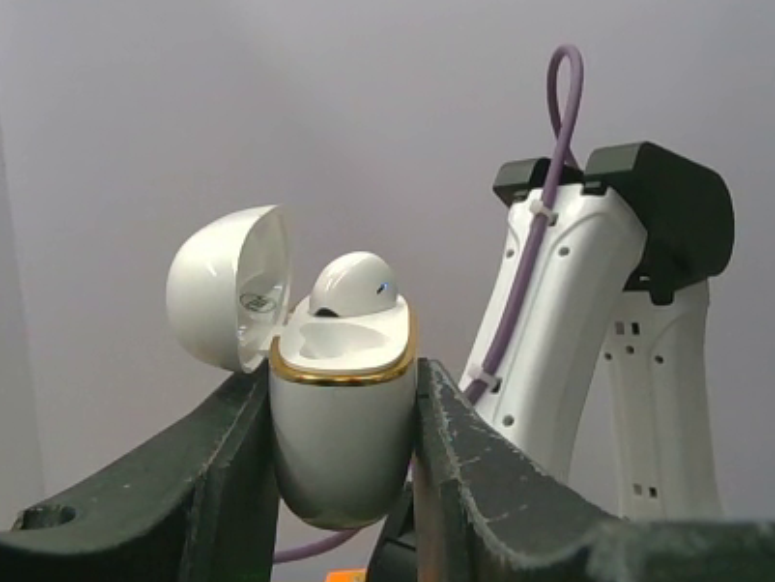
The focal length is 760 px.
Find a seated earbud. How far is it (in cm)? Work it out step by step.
Pixel: (358, 285)
Opposite edges: (315, 284), (395, 284)
Span in the image = 395 − 315 = 80 px
Physical span ≈ 1.4 cm
Distance = focal length × physical span / span in the image = 760 × 1.4 / 80 = 13.3 cm
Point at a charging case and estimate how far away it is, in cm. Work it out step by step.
Pixel: (341, 368)
Opposite edges: (223, 217), (401, 486)
Span in the image = √((401 − 223)² + (486 − 217)²) = 323 px
Physical span ≈ 5.1 cm
Distance = focal length × physical span / span in the image = 760 × 5.1 / 323 = 12.0 cm
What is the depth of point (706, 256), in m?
0.434
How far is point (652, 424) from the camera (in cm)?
45.3
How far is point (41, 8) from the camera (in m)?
0.945
